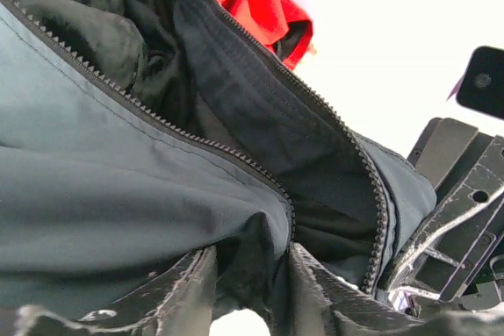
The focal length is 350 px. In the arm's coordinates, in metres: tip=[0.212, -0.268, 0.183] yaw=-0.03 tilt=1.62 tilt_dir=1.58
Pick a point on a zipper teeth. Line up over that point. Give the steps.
Zipper teeth: at (370, 280)
Where the gripper would land: (250, 251)
Error right in the picture: about 0.039 m
Error up in the picture: about -0.012 m
Picture right, in the arm's axes = (cos(yaw), sin(yaw)) = (cos(-0.03), sin(-0.03)) = (1.000, -0.030)
Picture up, in the arm's axes = (-sin(yaw), cos(yaw)) = (0.030, 1.000)
Move = error right * picture right + error up * picture up = 0.039 * (1.000, -0.030) + (-0.012) * (0.030, 1.000) = (0.039, -0.013) m
Goal = tip + move = (0.212, -0.268) + (0.039, -0.013) = (0.251, -0.281) m
Distance to move = sqrt(0.039^2 + (-0.013)^2) = 0.041 m
Lined up already (within 0.02 m)? 0.041 >= 0.02, so no
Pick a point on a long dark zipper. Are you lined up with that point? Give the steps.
Long dark zipper: at (108, 87)
Where the gripper would land: (250, 251)
Error right in the picture: about -0.080 m
Error up in the picture: about 0.092 m
Picture right, in the arm's axes = (cos(yaw), sin(yaw)) = (cos(-0.03), sin(-0.03)) = (1.000, -0.030)
Picture up, in the arm's axes = (-sin(yaw), cos(yaw)) = (0.030, 1.000)
Move = error right * picture right + error up * picture up = -0.080 * (1.000, -0.030) + 0.092 * (0.030, 1.000) = (-0.077, 0.094) m
Goal = tip + move = (0.212, -0.268) + (-0.077, 0.094) = (0.135, -0.174) m
Distance to move = sqrt((-0.077)^2 + 0.094^2) = 0.122 m
Lined up (within 0.02 m)? 0.122 >= 0.02, so no
